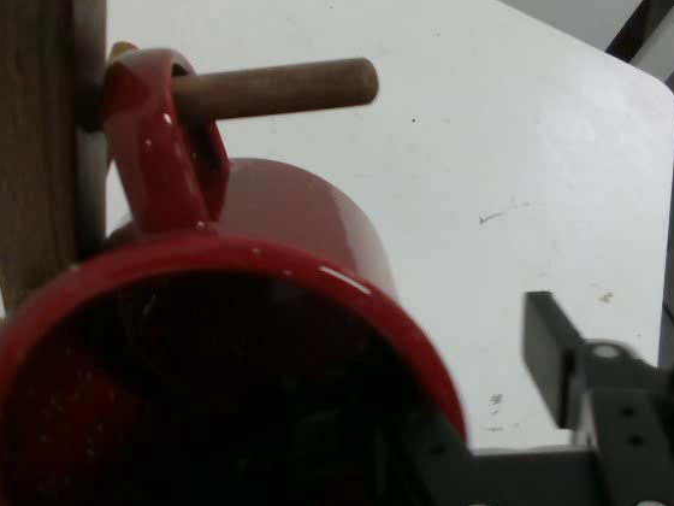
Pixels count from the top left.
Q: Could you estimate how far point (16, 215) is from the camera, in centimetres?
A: Its depth is about 16.9 cm.
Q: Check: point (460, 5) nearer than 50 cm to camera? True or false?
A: false
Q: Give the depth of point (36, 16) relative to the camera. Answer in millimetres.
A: Estimated at 133 mm.
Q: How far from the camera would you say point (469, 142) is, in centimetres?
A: 57.2 cm from the camera.
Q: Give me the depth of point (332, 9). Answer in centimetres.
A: It's roughly 61.0 cm from the lens.
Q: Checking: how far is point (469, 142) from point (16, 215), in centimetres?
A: roughly 44.7 cm
